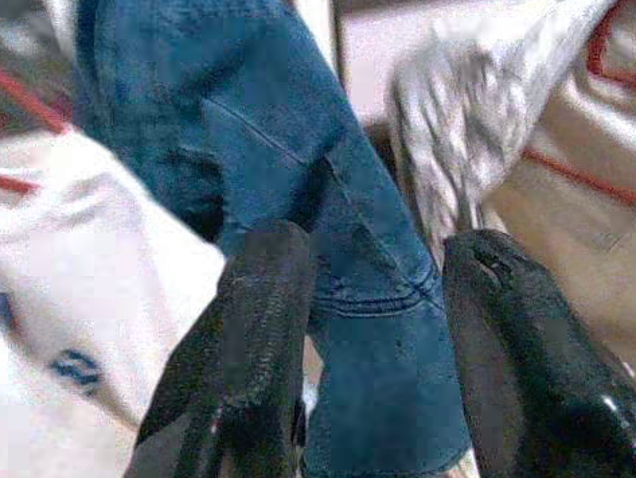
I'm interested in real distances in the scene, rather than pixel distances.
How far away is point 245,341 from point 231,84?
224mm

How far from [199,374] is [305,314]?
0.84 inches

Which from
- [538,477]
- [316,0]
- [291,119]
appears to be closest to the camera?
[538,477]

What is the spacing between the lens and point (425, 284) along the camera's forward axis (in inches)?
12.22

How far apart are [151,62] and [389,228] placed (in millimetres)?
150

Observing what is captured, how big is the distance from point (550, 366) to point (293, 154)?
0.738 ft

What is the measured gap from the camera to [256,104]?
0.27 m

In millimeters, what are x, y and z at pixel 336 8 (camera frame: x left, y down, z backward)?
(-35, -424, -984)

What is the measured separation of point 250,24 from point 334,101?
0.174ft

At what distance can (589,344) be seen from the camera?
0.209 feet

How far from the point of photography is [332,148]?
0.27 metres

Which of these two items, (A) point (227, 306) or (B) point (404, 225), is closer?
(A) point (227, 306)

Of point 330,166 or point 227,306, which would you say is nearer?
point 227,306

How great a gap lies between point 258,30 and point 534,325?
0.22 m

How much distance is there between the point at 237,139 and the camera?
0.28 metres

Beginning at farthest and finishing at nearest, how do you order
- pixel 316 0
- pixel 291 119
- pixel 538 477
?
pixel 316 0 > pixel 291 119 > pixel 538 477

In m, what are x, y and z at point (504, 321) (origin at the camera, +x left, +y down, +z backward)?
(-0.024, 0.011, -0.070)

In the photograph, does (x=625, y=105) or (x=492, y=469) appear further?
(x=625, y=105)

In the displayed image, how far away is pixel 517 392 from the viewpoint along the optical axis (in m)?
0.07

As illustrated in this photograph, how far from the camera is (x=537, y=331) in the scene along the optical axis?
6.6 cm

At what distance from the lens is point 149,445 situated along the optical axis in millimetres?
64

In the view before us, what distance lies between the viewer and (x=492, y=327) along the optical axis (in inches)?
2.86

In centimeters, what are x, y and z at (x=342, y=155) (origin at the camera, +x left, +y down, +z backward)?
(-1.2, -4.2, -27.2)
